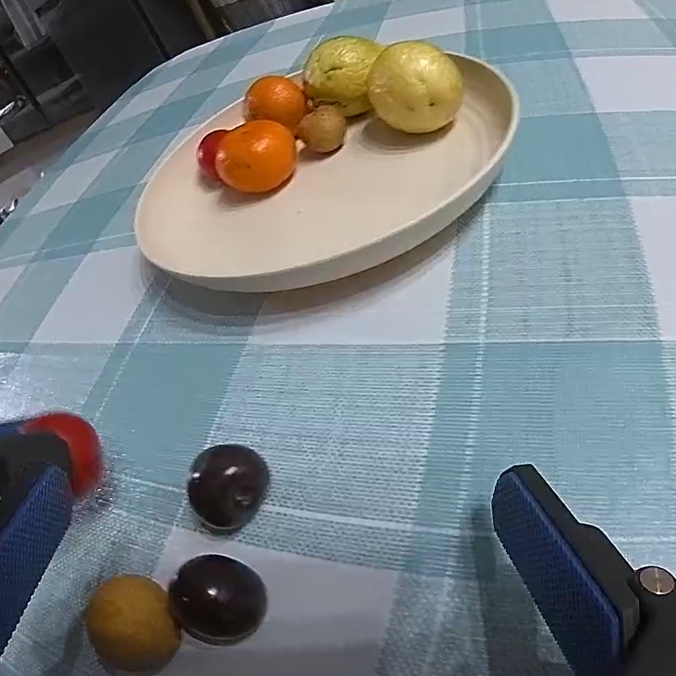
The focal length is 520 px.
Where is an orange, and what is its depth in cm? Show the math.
Location: (254, 157)
Opposite edges: (217, 152), (295, 160)
Span in pixels = sqrt((295 - 217)^2 + (160 - 152)^2) = 78 px
Real span: about 4.1 cm
Depth = focal length * real span / span in pixels = 520 * 4.1 / 78 = 27.3 cm
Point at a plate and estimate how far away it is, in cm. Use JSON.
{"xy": [357, 206], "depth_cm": 23.7}
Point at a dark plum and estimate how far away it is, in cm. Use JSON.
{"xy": [217, 594], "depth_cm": 12.3}
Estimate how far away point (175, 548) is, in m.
0.163
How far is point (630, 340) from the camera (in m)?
0.143
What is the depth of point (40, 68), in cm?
245.7
